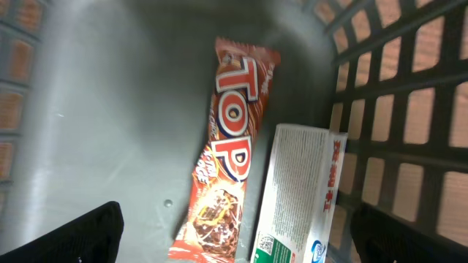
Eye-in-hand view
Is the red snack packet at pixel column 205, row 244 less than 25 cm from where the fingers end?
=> yes
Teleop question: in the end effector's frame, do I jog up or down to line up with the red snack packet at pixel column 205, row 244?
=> down
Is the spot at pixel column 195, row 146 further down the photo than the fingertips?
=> no
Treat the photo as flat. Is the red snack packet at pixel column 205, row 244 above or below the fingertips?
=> below
